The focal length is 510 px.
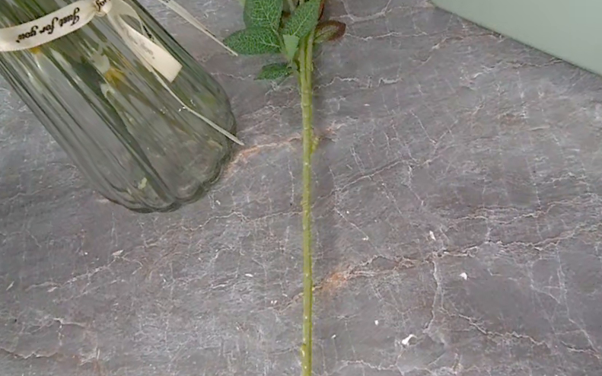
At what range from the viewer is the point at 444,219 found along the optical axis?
30.8 centimetres

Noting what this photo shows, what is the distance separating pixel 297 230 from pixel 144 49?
13.6 centimetres

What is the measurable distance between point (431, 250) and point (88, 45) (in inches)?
8.32

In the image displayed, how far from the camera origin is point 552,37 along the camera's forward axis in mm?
311

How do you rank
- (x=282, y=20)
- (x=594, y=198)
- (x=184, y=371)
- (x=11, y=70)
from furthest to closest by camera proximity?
(x=282, y=20)
(x=184, y=371)
(x=594, y=198)
(x=11, y=70)

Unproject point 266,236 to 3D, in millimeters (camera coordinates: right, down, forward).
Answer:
(-20, 29, 340)

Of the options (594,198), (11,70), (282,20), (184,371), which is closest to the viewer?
(11,70)

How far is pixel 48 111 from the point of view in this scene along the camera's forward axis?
0.955ft

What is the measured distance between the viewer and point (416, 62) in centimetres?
36.6

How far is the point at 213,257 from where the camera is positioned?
1.130ft

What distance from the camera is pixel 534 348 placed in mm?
263

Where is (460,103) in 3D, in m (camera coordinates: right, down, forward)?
(0.111, -0.055, 0.341)

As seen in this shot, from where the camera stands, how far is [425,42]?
1.223ft

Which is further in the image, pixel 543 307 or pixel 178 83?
pixel 178 83

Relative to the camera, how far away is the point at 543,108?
321mm

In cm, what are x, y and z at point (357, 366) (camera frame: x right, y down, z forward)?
(3.3, 9.3, 28.7)

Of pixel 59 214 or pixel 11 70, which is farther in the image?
pixel 59 214

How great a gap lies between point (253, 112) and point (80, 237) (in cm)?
14.6

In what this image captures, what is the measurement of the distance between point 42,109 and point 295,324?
0.581 feet

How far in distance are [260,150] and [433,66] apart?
13.7cm

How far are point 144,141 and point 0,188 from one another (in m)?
0.180

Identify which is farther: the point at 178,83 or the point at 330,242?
the point at 330,242

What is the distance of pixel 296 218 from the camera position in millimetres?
339
